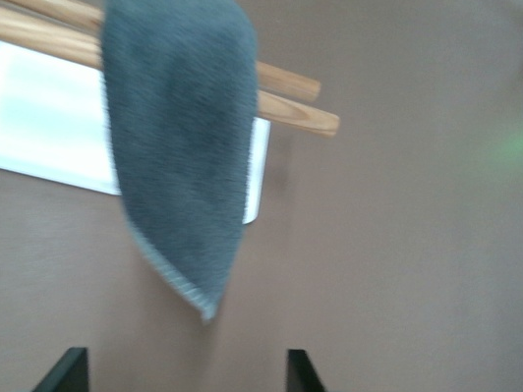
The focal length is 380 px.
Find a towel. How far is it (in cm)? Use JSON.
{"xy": [178, 42], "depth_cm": 16.8}
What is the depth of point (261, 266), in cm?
32.0
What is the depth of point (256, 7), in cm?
37.8
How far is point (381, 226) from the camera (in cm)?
36.0
